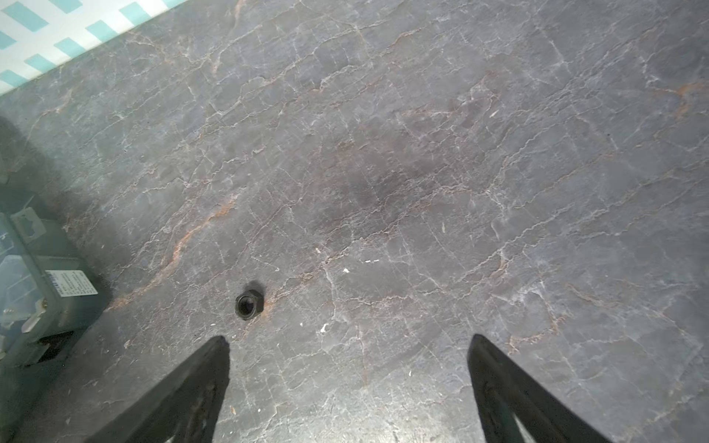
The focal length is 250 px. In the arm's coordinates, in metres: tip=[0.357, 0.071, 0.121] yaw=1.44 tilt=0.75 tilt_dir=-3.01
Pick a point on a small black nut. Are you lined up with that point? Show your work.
Small black nut: pixel (249, 302)
Going straight down, the gripper lands at: (378, 315)
Gap right in the picture ~ -0.113 m
Gap up in the picture ~ 0.008 m
Picture right, in the arm's axes = (cos(yaw), sin(yaw)) = (cos(1.44), sin(1.44)) = (0.130, 0.991)
Picture up, in the arm's axes = (-sin(yaw), cos(yaw)) = (-0.991, 0.130)
Move = gap right * picture right + gap up * picture up = -0.113 * (0.130, 0.991) + 0.008 * (-0.991, 0.130) = (-0.023, -0.111) m
Goal = tip + move = (0.357, 0.071) + (-0.023, -0.111) = (0.334, -0.040) m
Distance to move = sqrt((-0.023)**2 + (-0.111)**2) = 0.113 m
Lined up (within 0.02 m)? 0.113 >= 0.02, so no
